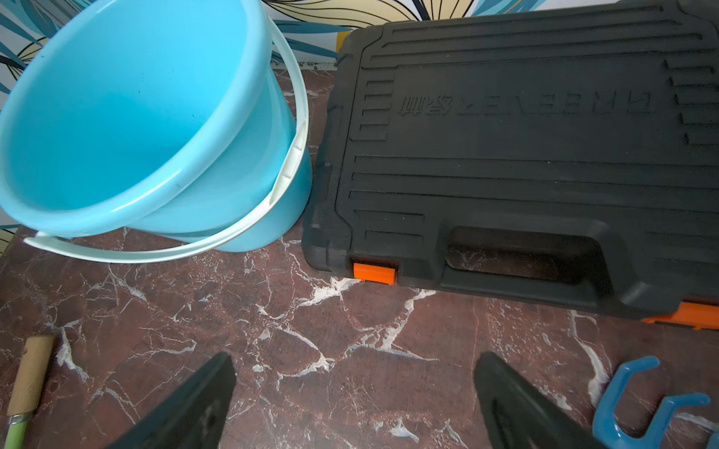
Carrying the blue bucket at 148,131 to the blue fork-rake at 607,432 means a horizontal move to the right in the frame.
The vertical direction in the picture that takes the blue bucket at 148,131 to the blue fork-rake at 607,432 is down.
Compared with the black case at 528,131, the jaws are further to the left in the image.
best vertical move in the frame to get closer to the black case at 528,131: up
